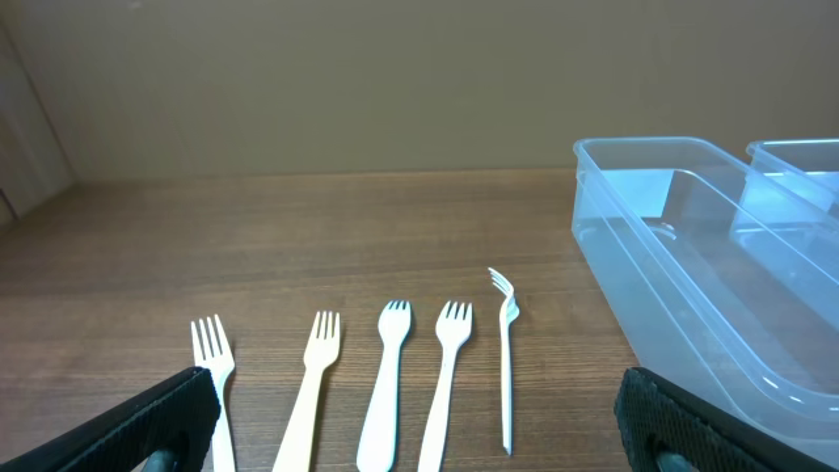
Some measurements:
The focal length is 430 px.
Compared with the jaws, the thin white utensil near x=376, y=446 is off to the left.
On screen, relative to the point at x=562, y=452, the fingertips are higher.
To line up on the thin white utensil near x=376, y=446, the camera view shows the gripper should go down.
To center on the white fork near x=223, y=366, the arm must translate left.
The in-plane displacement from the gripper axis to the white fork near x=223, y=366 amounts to 14.8 cm left and 15.6 cm down.
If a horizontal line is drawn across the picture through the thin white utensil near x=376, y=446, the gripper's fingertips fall above it.
